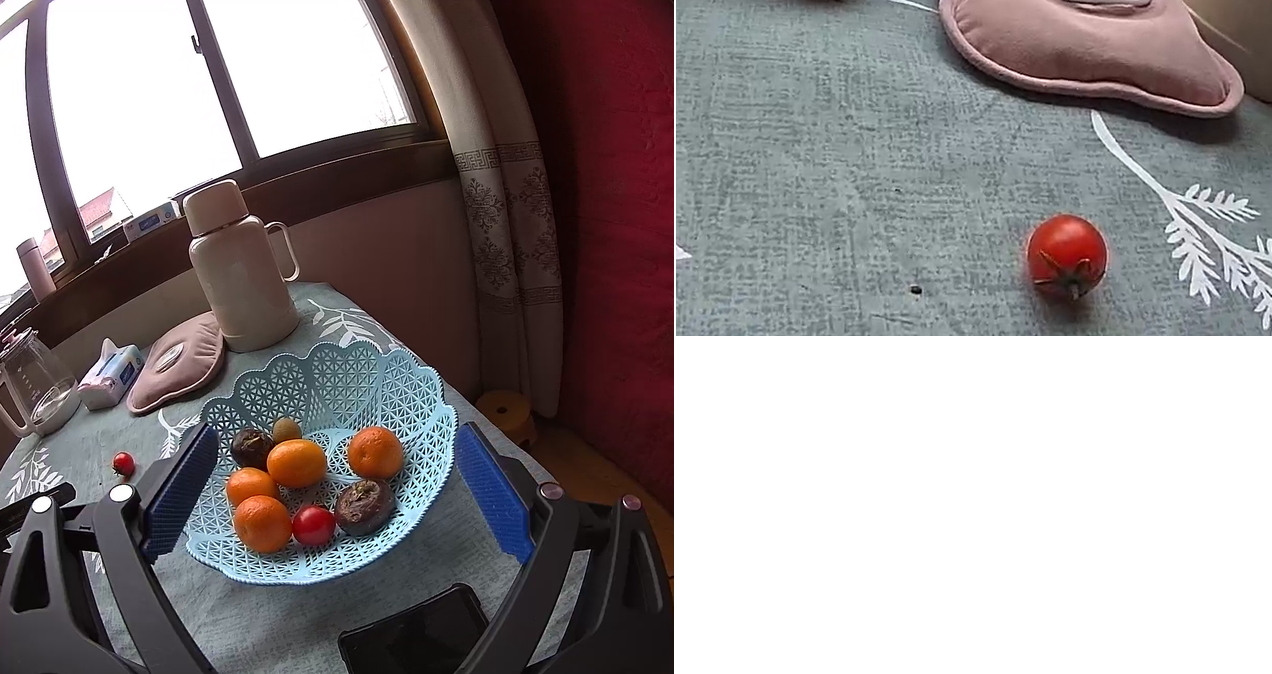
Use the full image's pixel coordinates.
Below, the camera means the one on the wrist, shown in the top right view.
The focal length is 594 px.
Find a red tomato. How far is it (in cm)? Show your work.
Location: (1066, 254)
Edge pixels: (1066, 215), (1066, 300)
Apparent size = 300 - 215 = 85 px
True size ~ 2.9 cm
Distance from the camera = focal length * true size / apparent size = 594 * 2.9 / 85 = 20.3 cm
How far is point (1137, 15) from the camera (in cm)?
30.0
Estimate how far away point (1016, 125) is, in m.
0.256
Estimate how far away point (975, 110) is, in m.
0.254
